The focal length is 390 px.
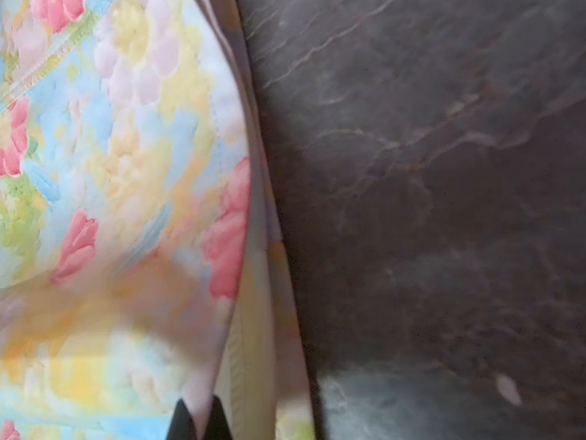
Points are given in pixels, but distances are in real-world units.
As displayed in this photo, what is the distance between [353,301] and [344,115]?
0.050m

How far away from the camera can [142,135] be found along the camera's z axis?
0.464ft

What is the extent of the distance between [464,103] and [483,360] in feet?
0.190

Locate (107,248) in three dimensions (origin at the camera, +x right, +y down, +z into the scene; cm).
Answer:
(-7.6, 1.1, 14.8)

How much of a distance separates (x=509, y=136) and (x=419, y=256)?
3.3 centimetres

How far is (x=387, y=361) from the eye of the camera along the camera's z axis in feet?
0.386

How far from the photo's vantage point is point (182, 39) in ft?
0.427

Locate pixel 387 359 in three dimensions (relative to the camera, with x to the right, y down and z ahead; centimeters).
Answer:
(2.4, 3.5, 11.8)

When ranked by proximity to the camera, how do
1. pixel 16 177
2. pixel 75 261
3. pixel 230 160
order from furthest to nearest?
1. pixel 16 177
2. pixel 75 261
3. pixel 230 160

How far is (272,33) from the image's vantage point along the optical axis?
129mm

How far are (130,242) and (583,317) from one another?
5.06 inches

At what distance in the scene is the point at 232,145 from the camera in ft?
0.409

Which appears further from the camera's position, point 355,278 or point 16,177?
point 16,177

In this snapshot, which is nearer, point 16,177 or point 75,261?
point 75,261

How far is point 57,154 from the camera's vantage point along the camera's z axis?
0.165 m

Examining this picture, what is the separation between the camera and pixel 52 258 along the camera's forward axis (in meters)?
0.168

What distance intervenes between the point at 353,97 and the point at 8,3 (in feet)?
0.633

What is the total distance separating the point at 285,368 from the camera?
0.125m

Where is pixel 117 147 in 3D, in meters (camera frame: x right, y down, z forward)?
(-0.073, -0.028, 0.148)

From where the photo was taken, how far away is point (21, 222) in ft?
0.593

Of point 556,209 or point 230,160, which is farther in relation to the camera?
point 230,160

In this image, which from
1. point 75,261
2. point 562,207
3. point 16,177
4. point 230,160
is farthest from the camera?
point 16,177
